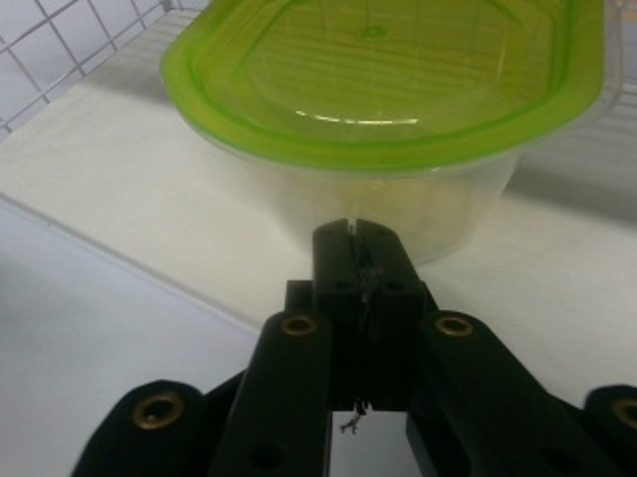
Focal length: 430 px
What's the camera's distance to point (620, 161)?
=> Approx. 15.2 cm.
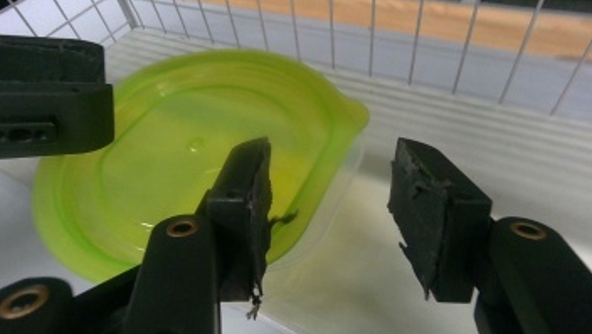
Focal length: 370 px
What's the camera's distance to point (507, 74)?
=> Approx. 22.6 cm.
